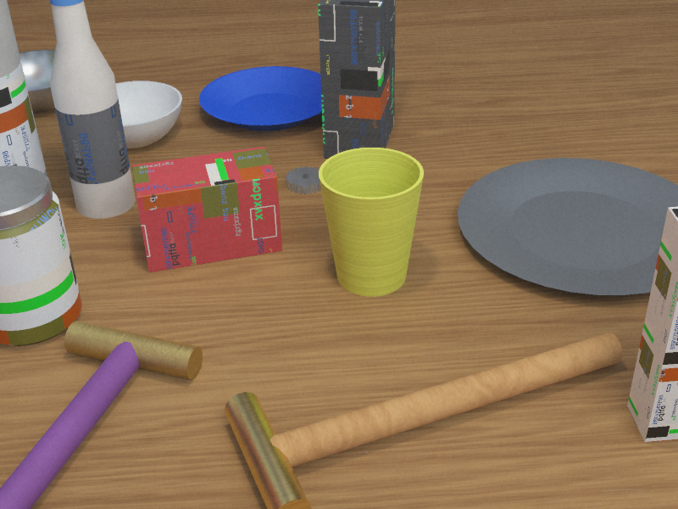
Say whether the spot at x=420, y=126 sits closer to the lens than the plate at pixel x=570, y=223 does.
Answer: no
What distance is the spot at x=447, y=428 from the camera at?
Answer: 0.685 m
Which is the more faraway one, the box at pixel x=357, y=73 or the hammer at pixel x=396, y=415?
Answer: the box
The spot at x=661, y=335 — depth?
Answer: 0.625 m
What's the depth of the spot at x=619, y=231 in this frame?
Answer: 0.890 m
